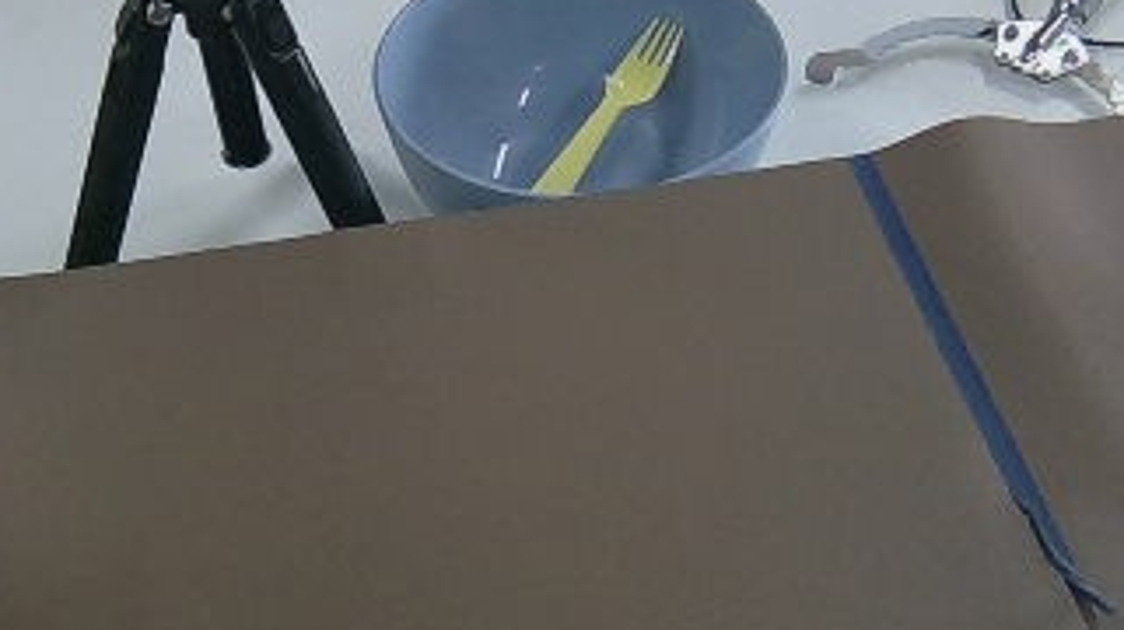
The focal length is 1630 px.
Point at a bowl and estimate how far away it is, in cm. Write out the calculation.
Location: (498, 54)
Edges: (376, 96), (782, 43)
Size in pixels = sqrt((782 - 376)^2 + (96 - 43)^2) = 409 px
Physical size: about 19.6 cm
Distance from the camera = focal length * physical size / size in pixels = 1630 * 19.6 / 409 = 78.1 cm
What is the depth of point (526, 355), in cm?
64.0
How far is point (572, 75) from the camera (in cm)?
83.7
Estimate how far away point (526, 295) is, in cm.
66.0
